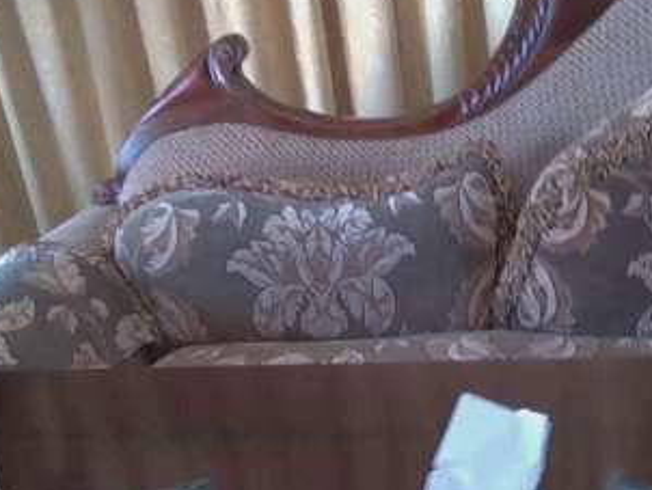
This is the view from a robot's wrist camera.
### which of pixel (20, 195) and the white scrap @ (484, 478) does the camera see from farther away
pixel (20, 195)

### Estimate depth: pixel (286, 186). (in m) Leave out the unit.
1.511

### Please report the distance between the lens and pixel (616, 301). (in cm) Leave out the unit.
127.1

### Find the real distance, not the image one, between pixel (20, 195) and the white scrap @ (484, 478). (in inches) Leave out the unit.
95.6

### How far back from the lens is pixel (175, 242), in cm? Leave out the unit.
147.6

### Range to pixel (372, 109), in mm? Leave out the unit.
2170

